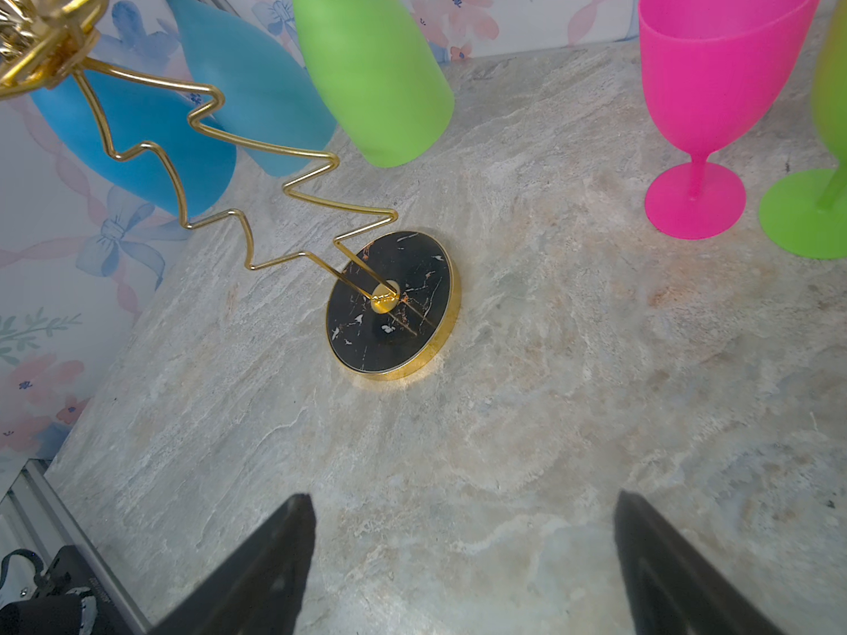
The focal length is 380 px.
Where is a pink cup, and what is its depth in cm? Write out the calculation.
Pixel: (726, 16)
Edges: (641, 59), (770, 105)
Span in pixels = sqrt((770 - 641)**2 + (105 - 59)**2) = 137 px
Actual span ~ 7.5 cm
Distance from the camera = focal length * actual span / span in pixels = 380 * 7.5 / 137 = 20.8 cm
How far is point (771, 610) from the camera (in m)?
0.21
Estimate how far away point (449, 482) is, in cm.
31.5
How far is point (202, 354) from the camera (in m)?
0.51
